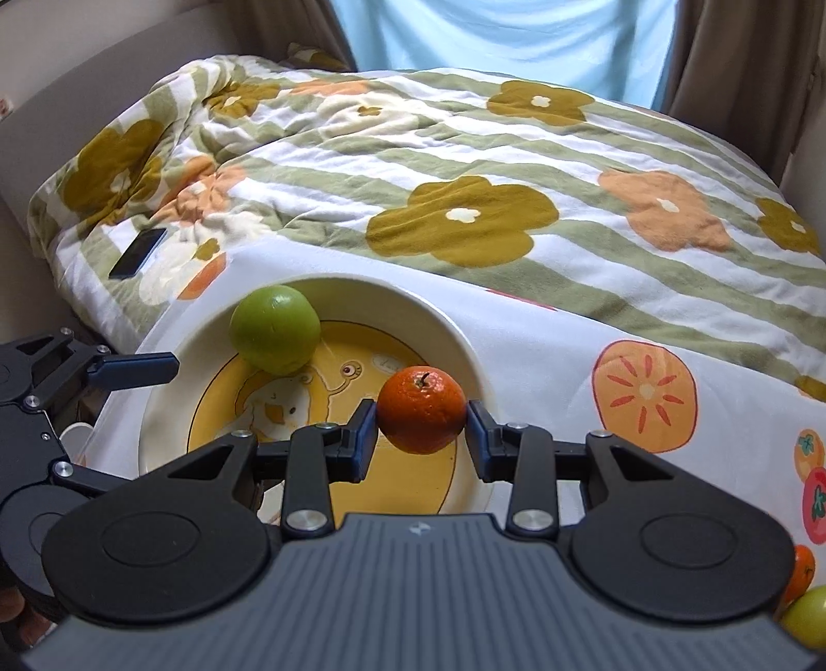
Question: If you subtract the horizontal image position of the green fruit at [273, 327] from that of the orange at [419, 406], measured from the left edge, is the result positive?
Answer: yes

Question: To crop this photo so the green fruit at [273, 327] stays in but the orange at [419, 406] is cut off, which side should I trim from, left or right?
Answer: right

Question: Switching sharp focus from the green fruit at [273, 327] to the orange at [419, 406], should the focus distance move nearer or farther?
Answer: nearer

